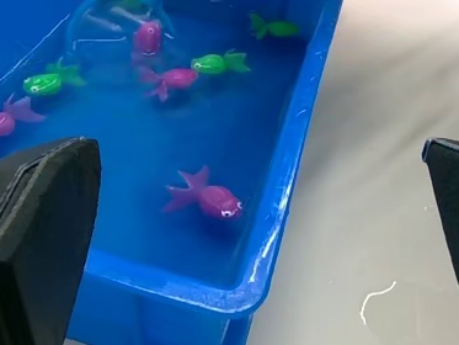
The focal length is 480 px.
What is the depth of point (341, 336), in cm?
22.7
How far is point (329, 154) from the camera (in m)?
0.303
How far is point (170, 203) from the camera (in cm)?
24.3
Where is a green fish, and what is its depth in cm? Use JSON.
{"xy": [234, 60], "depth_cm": 33.7}
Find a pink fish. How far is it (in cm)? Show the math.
Position in the image: (218, 202)
Edges: (167, 186), (233, 195)
Apparent size = √((233 − 167)² + (195 − 186)²) = 67 px
True size ≈ 3.4 cm
Distance from the camera = focal length × true size ÷ apparent size = 480 × 3.4 ÷ 67 = 24.4 cm
